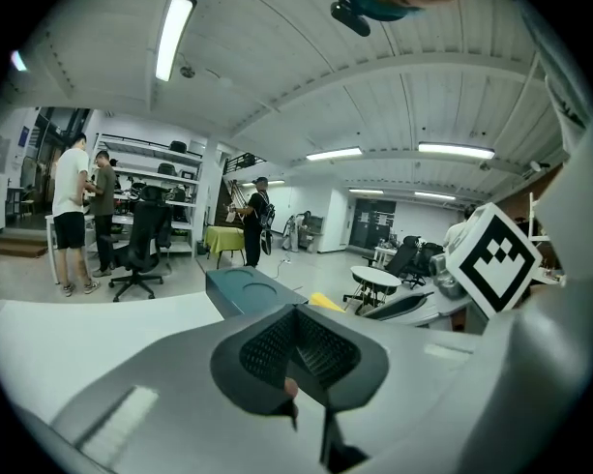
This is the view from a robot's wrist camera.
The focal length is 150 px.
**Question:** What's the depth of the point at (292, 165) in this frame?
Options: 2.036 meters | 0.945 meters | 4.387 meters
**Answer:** 4.387 meters

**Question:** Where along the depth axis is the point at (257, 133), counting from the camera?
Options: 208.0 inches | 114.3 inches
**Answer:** 114.3 inches

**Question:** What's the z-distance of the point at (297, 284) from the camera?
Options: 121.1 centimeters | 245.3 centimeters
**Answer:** 245.3 centimeters

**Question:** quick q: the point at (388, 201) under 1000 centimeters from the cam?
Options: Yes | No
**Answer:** Yes

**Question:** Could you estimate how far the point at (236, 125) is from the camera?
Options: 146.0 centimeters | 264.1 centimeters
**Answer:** 264.1 centimeters

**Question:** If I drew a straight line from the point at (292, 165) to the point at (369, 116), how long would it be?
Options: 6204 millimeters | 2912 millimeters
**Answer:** 2912 millimeters

